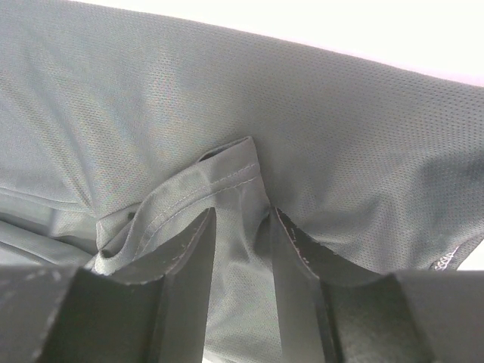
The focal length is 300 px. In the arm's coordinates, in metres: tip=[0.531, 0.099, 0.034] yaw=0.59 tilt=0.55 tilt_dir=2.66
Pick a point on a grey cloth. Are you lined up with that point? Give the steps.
Grey cloth: at (116, 97)
Where the gripper would land: (240, 220)
Gap right in the image ≈ -0.069 m
Gap up in the image ≈ 0.057 m
Image right, in the arm's axes = (cos(yaw), sin(yaw)) = (cos(0.59), sin(0.59)) = (0.831, 0.556)
Image up, in the arm's axes = (-sin(yaw), cos(yaw)) = (-0.556, 0.831)
Move = gap right × image right + gap up × image up = -0.069 × (0.831, 0.556) + 0.057 × (-0.556, 0.831) = (-0.089, 0.009) m
Target = tip + move = (0.531, 0.099) + (-0.089, 0.009) = (0.442, 0.108) m
Length of the move = √((-0.089)² + 0.009²) = 0.089 m
Lined up (within 0.02 m)? 0.089 ≥ 0.02, so no
